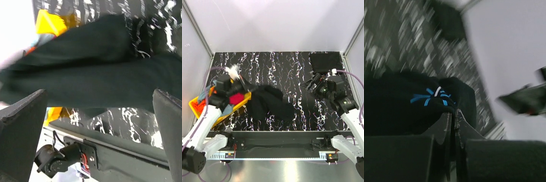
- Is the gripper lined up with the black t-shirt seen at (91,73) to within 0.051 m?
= No.
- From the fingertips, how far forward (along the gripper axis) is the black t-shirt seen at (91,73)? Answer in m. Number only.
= 0.115
